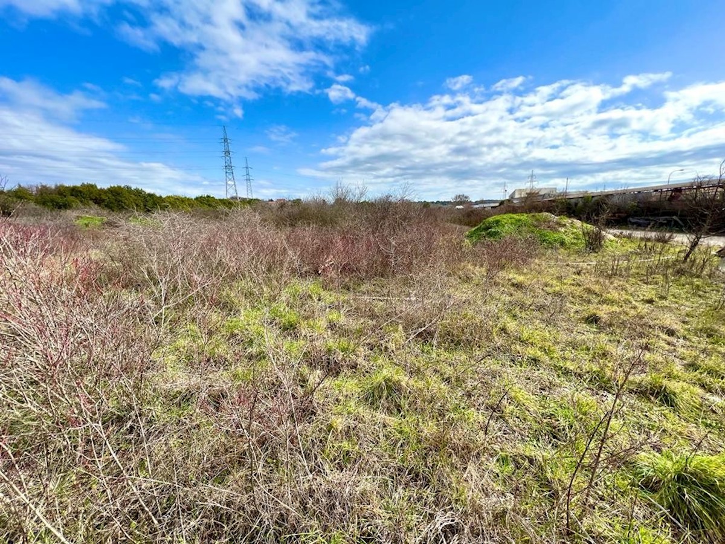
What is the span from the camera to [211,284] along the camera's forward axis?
16.0 feet

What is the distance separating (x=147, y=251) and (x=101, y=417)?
11.9 feet

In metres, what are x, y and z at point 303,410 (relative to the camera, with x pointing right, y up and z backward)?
(-0.49, -1.16, -2.43)

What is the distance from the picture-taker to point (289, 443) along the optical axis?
6.16 feet

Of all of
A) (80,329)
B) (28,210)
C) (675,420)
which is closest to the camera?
(80,329)

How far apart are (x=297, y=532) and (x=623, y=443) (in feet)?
8.07

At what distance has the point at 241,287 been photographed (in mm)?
5426

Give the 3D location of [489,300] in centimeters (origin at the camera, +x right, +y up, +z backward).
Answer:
(231, -52, -530)

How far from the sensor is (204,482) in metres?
1.87

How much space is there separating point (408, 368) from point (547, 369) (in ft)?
5.17

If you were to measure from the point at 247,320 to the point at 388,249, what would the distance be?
410cm

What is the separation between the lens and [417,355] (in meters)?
3.49

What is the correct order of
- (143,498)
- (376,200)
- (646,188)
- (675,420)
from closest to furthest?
1. (143,498)
2. (675,420)
3. (376,200)
4. (646,188)

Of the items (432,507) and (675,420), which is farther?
(675,420)

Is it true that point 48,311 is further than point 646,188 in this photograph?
No

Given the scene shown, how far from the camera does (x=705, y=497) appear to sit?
1.79 m

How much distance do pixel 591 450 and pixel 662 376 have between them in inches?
65.5

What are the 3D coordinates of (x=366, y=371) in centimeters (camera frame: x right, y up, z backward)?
(4, -109, -318)

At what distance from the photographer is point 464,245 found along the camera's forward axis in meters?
10.5

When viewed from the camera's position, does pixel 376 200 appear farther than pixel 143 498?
Yes

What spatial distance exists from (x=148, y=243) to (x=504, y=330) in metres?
6.37

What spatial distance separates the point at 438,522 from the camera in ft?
5.26

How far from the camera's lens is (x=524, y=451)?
7.09ft
